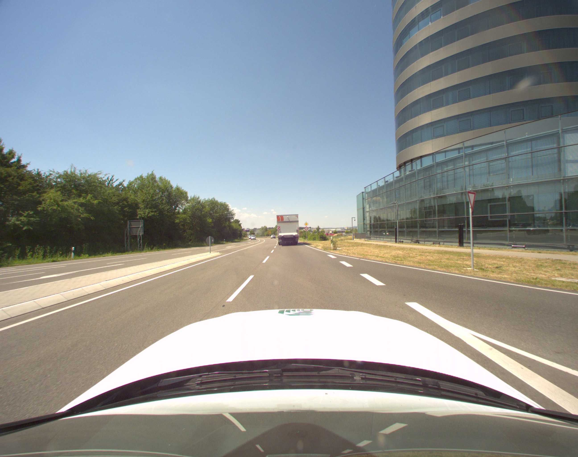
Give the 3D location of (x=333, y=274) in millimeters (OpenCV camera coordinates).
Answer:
(1355, 1576, 7262)

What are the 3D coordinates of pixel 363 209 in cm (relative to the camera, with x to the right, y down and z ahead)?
(1549, -380, 4755)

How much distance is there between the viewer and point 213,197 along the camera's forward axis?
5840 centimetres

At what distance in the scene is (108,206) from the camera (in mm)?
27941

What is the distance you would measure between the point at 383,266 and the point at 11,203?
3054cm

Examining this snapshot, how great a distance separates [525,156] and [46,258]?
39803 millimetres

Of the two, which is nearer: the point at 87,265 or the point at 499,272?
the point at 499,272

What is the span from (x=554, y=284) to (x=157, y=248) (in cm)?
3668

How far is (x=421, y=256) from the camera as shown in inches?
456

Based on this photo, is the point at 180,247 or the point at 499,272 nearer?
the point at 499,272

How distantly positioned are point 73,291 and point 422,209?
2700 centimetres

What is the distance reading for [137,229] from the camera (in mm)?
27466

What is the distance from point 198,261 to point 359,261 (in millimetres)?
8319

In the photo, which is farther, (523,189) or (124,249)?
(124,249)

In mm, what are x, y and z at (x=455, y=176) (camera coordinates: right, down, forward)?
(14916, -4616, 19904)

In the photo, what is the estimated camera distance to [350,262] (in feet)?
31.9

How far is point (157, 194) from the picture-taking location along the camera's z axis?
33.8 metres

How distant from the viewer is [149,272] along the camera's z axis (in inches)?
322

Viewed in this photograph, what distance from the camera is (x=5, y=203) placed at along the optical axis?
1928cm

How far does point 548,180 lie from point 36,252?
4011 centimetres

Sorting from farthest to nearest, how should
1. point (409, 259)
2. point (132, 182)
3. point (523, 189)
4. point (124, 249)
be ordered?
point (132, 182) → point (124, 249) → point (523, 189) → point (409, 259)

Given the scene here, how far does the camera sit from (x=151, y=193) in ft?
107

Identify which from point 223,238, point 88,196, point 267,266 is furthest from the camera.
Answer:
point 223,238
